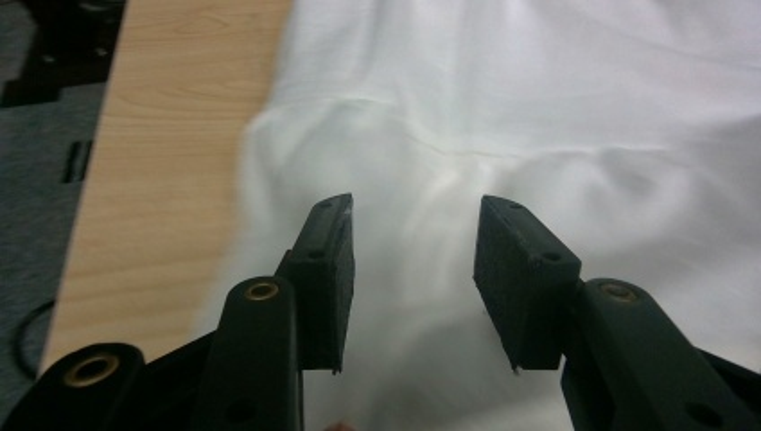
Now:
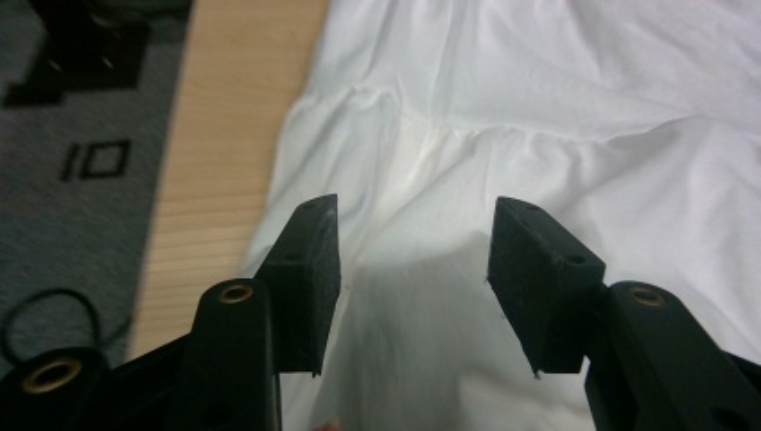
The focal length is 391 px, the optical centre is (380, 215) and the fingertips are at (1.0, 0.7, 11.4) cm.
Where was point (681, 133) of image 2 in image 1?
out of view
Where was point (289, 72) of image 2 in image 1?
[250, 73]
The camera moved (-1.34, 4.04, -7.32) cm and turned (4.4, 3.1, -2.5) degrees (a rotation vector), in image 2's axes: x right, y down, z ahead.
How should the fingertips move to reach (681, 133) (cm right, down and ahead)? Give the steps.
In image 1: out of view, so can't triangulate
Depth by eye ≈ 27.0 cm
Right of the camera ≈ 21.0 cm
Down from the camera ≈ -5.7 cm
From the fingertips = (right, down, depth) − fingertips = (21.0, -5.7, 27.0) − (1.0, 0.7, 11.4) = (20.0, -6.4, 15.6) cm
Between the fingers? no
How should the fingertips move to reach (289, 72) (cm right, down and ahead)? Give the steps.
In image 1: (250, 73)
Lens distortion: small
Corrected for the turn = (250, 73) rotated by (-4.4, -3.1, 2.5) degrees = (235, 98)
Shift in x = 235 − 289 = -54 px
Pixels from centre = 235 − 380 = -145 px
Depth = (focal length × move right − pixels from centre × move ahead) ÷ shift = (391 × (-1.34) − (-145) × (-7.32)) ÷ (-54) = (-523.94 − 1061.4) ÷ (-54) = -1585.34 ÷ (-54) = 29.4 cm
Right of the camera = (x − centre x) × depth ÷ focal length = (289 − 380) × 29.4 ÷ 391 = -6.8 cm
Down from the camera = (y − centre y) × depth ÷ focal length = (72 − 215) × 29.4 ÷ 391 = -10.8 cm
From the fingertips = (right, down, depth) − fingertips = (-6.8, -10.8, 29.4) − (1.0, 0.7, 11.4) = (-7.8, -11.5, 18.0) cm
Between the fingers? no
